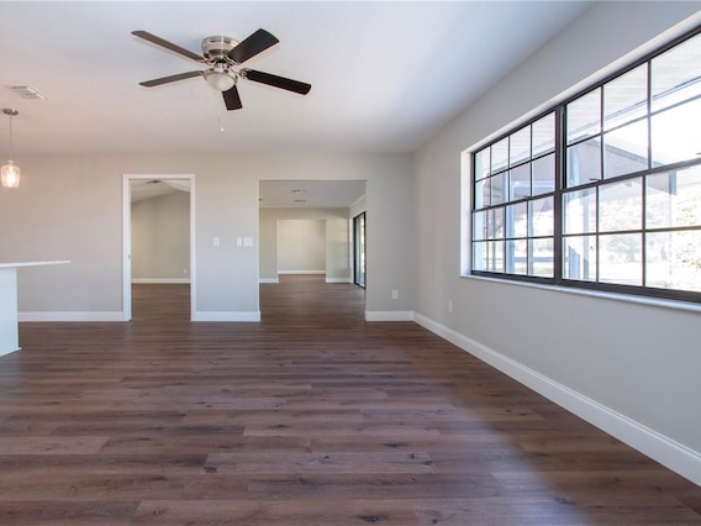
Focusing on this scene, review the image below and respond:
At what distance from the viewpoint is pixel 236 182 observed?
5541 millimetres

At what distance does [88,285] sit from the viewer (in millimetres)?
5620

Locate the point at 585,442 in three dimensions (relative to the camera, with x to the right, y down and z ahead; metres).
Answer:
(1.23, 0.94, 1.95)

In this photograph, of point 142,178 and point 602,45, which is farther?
point 142,178

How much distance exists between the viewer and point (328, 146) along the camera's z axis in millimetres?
5129

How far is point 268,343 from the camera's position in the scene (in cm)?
419

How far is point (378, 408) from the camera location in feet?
8.00

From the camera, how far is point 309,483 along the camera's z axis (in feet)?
5.38

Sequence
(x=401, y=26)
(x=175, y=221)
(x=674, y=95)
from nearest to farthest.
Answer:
1. (x=674, y=95)
2. (x=401, y=26)
3. (x=175, y=221)

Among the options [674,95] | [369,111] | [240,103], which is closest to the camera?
[674,95]

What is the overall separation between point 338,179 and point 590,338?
4097 millimetres

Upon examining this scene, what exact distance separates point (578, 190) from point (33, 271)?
684cm

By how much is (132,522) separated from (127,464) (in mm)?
447

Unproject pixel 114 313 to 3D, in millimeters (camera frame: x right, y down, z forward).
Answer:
(-3457, 732, 5631)

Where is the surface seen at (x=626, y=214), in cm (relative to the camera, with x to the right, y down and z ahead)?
(156, -28, 210)

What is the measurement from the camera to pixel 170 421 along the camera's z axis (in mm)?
2258

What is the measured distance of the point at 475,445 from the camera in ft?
6.39

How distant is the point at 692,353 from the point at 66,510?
8.70ft

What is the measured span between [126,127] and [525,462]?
193 inches

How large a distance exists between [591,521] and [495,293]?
2.05 metres

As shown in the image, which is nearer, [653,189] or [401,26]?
[653,189]

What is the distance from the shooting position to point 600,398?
2119 millimetres

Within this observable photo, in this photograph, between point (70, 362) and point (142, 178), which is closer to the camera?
point (70, 362)
